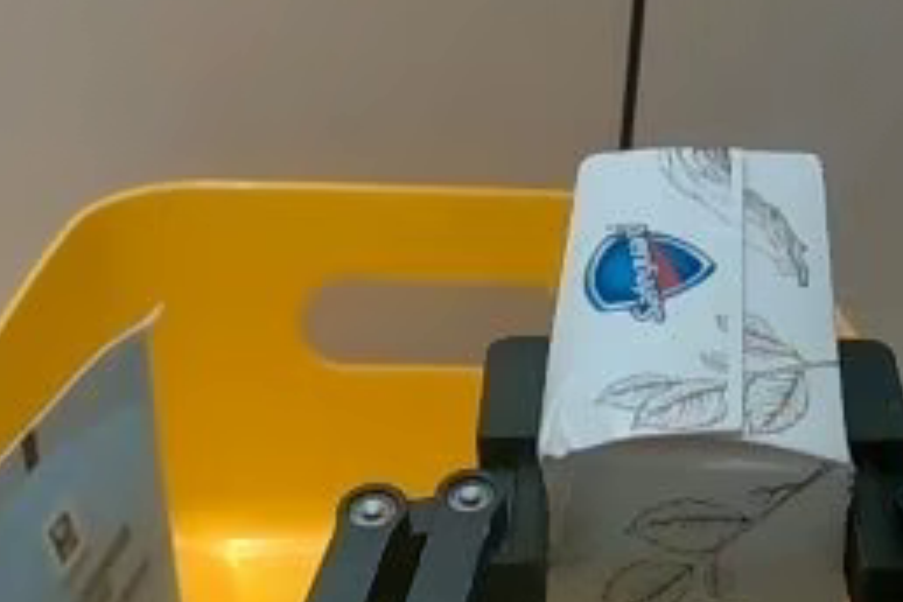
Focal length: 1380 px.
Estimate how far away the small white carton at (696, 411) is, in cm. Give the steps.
True span ≈ 3.3 cm
Opposite edges: (543, 417), (840, 406)
Span in pixels = √((840 − 543)² + (417 − 406)²) = 297 px
Depth = focal length × true span / span in pixels = 1380 × 3.3 / 297 = 15.3 cm
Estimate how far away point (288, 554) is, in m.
0.42
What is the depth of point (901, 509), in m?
0.15
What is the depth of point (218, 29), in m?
0.41
